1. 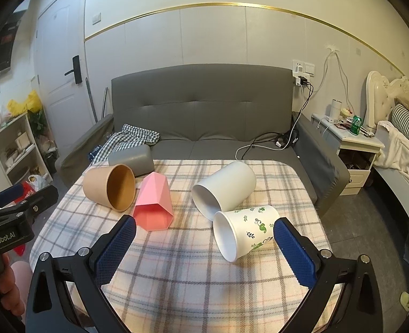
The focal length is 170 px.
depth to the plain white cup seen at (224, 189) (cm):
24.3
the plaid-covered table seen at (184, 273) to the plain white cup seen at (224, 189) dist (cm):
13.7
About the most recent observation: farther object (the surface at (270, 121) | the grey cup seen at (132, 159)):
surface at (270, 121)
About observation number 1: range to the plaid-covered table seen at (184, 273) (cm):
19.3
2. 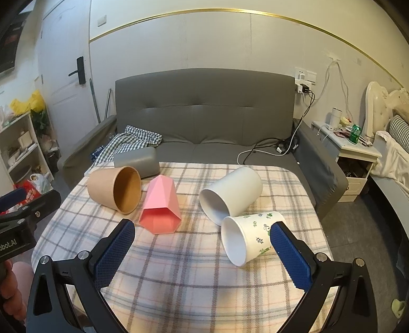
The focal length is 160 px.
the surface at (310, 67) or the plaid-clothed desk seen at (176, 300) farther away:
surface at (310, 67)
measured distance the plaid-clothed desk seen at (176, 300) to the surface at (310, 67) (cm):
126.8
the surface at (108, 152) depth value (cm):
78.7
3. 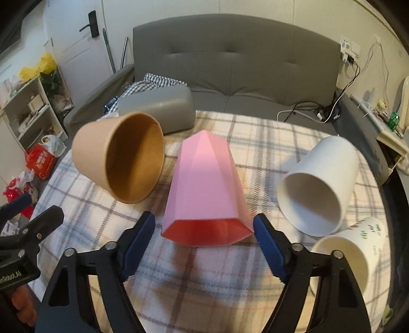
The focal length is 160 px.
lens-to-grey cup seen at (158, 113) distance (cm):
18.5
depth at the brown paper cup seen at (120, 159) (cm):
18.9
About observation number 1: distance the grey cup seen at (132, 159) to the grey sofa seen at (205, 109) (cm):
66.7
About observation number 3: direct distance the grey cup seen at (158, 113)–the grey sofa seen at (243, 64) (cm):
66.9
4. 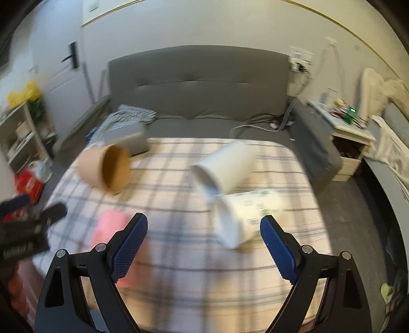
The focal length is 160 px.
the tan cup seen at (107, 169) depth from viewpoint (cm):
28.9
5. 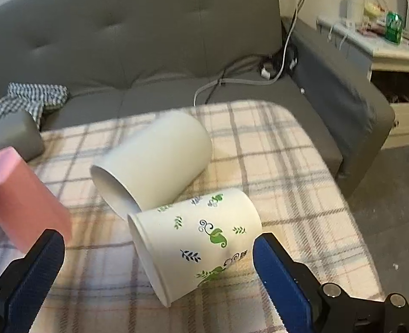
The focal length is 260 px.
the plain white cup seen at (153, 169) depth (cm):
20.4
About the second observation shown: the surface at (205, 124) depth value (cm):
93.7
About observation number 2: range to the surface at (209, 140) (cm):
97.6
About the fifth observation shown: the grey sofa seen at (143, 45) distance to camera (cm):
81.0
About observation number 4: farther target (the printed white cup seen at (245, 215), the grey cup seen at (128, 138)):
grey cup
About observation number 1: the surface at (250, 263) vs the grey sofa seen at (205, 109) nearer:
surface at (250, 263)
